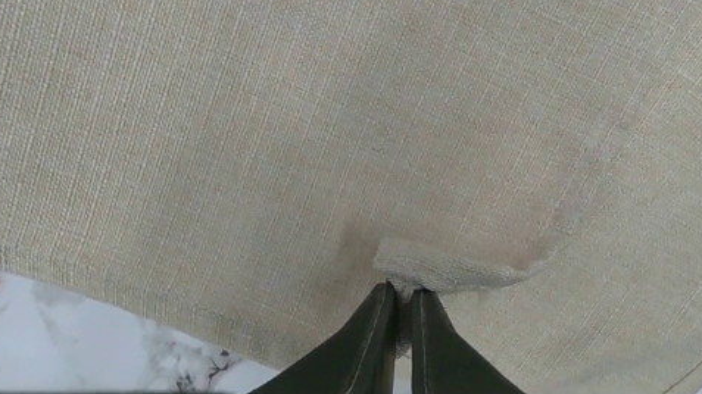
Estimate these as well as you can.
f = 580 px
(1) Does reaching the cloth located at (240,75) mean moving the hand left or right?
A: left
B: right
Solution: A
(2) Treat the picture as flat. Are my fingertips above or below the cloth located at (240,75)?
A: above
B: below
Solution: B
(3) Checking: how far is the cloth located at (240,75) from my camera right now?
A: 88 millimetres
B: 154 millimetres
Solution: B
